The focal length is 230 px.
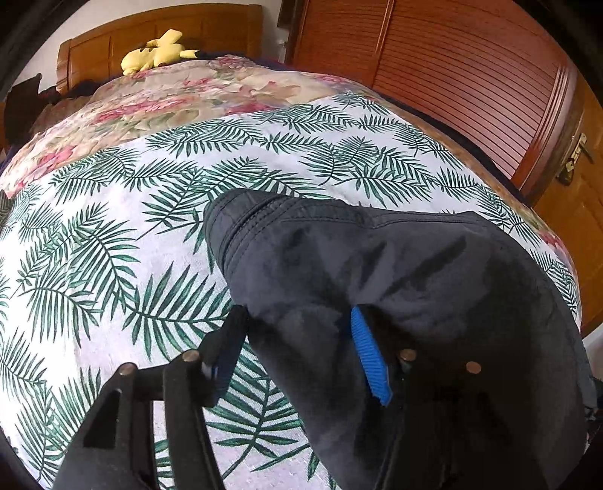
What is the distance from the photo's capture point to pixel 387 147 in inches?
13.60

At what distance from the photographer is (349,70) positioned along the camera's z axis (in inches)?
30.93

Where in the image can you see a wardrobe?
(452, 75)

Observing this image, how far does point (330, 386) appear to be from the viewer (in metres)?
0.100

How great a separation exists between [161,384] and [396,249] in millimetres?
145

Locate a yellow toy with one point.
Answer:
(158, 51)

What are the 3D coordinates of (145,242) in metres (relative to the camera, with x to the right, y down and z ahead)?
(-0.137, -0.008, 0.174)

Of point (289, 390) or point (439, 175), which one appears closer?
point (289, 390)

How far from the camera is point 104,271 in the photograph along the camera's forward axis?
147 mm

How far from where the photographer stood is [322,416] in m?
0.094

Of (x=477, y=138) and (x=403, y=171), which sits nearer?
(x=403, y=171)

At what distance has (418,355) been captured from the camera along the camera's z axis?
7.2 centimetres

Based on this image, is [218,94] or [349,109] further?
[218,94]

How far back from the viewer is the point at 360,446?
3.21 inches

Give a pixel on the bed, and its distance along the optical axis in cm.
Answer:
(112,234), 17.3 cm

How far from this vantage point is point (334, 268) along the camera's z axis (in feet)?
0.440

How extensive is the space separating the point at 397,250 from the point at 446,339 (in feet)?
0.214

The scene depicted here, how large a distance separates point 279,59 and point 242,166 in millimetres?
1543

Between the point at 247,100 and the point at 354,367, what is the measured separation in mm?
576

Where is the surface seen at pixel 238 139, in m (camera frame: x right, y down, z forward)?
(-0.094, -0.172, 0.319)

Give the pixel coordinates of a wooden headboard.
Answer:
(211, 26)
